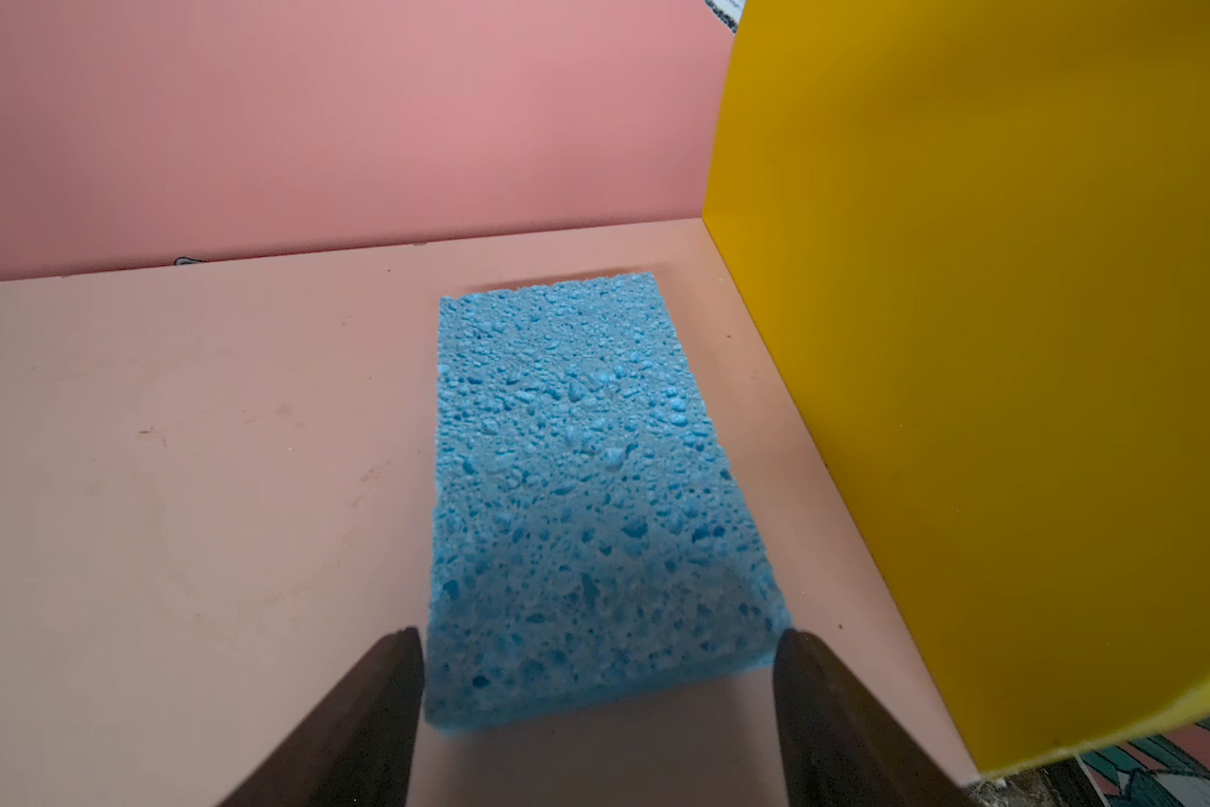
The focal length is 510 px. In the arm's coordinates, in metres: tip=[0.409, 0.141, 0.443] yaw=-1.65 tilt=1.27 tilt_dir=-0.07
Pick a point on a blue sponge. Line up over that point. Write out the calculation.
Blue sponge: at (602, 582)
Where the gripper would land: (590, 675)
Error right in the image: about 0.003 m
Error up in the image: about 0.016 m
Image right, in the arm's axes = (cos(yaw), sin(yaw)) = (cos(-1.65), sin(-1.65)) = (-0.079, -0.997)
Image up, in the arm's axes = (-sin(yaw), cos(yaw)) = (0.997, -0.079)
Move = error right * image right + error up * image up = 0.003 * (-0.079, -0.997) + 0.016 * (0.997, -0.079) = (0.016, -0.004) m
Target = tip + move = (0.409, 0.141) + (0.016, -0.004) = (0.425, 0.137) m
Length of the move = sqrt(0.016^2 + (-0.004)^2) = 0.016 m
Already lined up (within 0.02 m)? 0.016 < 0.02, so yes
